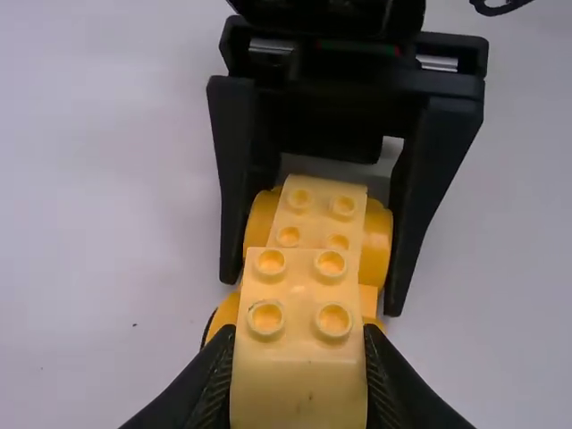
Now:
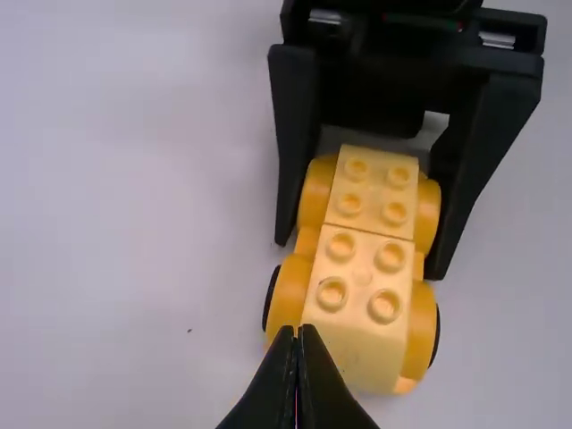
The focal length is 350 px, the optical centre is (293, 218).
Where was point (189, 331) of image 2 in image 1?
[136, 326]
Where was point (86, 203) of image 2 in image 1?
[40, 204]
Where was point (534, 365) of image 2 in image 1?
[482, 352]
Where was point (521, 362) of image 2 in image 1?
[469, 349]
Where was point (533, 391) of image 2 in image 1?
[480, 377]
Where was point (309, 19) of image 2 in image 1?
moved
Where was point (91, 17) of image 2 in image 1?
[61, 33]
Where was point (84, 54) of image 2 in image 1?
[51, 66]
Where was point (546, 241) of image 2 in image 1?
[495, 234]
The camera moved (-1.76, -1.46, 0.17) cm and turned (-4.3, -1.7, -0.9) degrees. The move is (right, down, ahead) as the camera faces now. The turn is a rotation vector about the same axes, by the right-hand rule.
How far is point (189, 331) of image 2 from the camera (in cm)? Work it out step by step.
Match in image 1: (136, 326)
Lens distortion: small
Without the rotation = (136, 326) rotated by (4.3, 1.7, 0.9) degrees = (150, 294)
Disparity in x = 150 - 189 = -39 px
Pixels from centre = 150 - 293 = -143 px
Depth = (focal length * move right - pixels from centre * move ahead) / disparity = (350 * (-1.76) - (-143) * 0.17) / (-39) = (-616 - (-24.31)) / (-39) = -591.69 / (-39) = 15.2 cm
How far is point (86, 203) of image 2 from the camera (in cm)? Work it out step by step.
Match in image 1: (40, 204)
Lens distortion: small
Without the rotation = (40, 204) rotated by (4.3, 1.7, 0.9) degrees = (54, 174)
Disparity in x = 54 - 86 = -32 px
Pixels from centre = 54 - 293 = -239 px
Depth = (focal length * move right - pixels from centre * move ahead) / disparity = (350 * (-1.76) - (-239) * 0.17) / (-32) = (-616 - (-40.63)) / (-32) = -575.37 / (-32) = 18.0 cm
